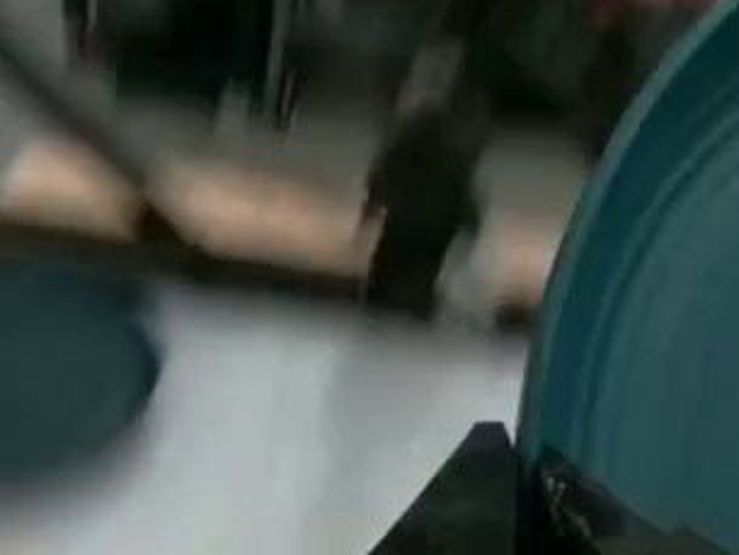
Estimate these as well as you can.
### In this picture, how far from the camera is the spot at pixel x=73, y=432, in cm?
Roughly 47.7 cm.

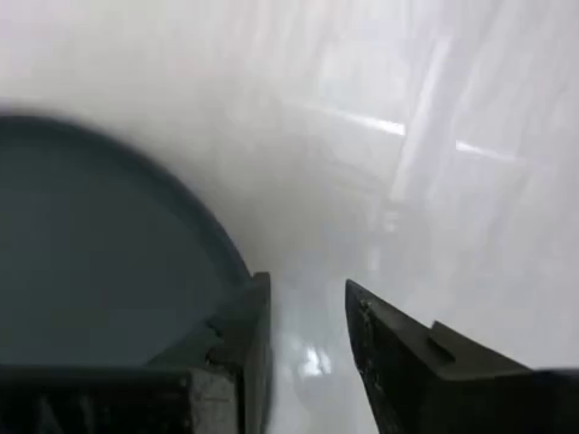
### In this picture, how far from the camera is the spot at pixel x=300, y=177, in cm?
Roughly 15.8 cm.

